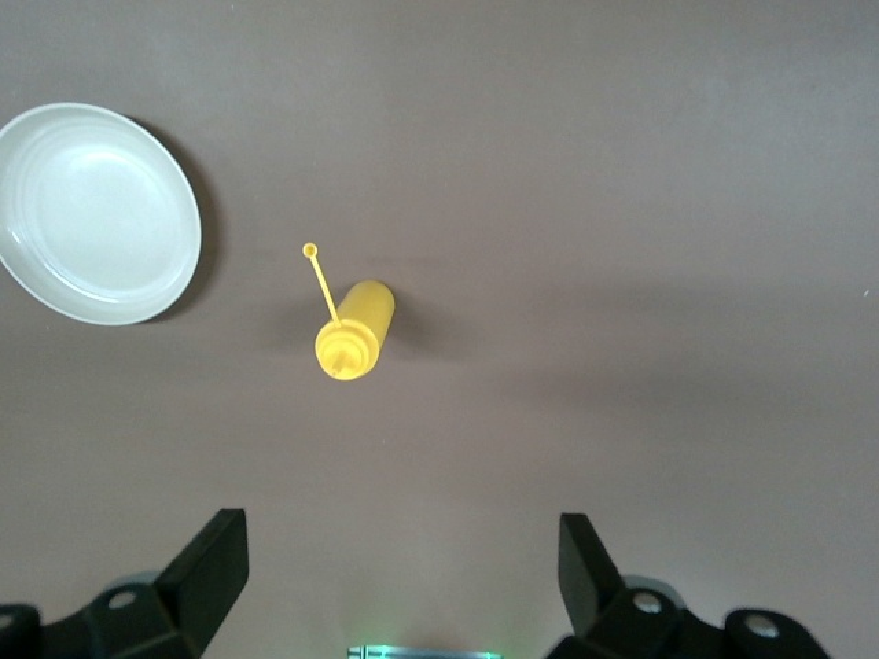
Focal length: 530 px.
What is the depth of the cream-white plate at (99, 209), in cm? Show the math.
True span ≈ 19.9 cm
Edge pixels: (100, 107), (100, 323)
Span in the image = 323 - 107 = 216 px
Depth = focal length × true span / span in the image = 530 × 19.9 / 216 = 48.8 cm
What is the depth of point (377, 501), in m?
0.599
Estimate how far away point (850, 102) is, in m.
0.473
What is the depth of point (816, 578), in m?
0.631
